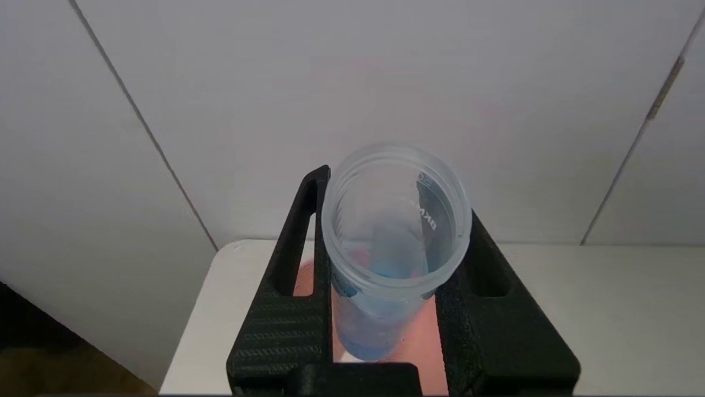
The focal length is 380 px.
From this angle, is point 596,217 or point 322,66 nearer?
point 322,66

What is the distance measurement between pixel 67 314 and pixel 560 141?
782 mm

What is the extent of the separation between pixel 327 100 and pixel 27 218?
40.5cm

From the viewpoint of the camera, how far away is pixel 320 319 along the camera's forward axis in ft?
0.242

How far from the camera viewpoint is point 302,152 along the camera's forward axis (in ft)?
1.087

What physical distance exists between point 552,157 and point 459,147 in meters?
0.077

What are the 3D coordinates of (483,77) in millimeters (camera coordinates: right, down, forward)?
(92, -85, 267)

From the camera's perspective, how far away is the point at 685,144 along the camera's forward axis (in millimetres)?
294

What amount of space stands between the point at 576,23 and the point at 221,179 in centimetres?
30.8

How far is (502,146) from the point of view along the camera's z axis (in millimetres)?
309

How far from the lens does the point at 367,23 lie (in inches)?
9.67

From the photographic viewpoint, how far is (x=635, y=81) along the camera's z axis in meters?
0.260

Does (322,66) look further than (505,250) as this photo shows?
No

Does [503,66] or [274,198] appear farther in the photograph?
[274,198]

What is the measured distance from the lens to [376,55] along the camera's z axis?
0.856 feet

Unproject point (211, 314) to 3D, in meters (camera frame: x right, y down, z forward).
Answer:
(-0.143, 0.117, 0.385)

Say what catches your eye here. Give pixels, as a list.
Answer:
- blue tube [392, 259]

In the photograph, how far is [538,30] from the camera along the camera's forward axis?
0.241m
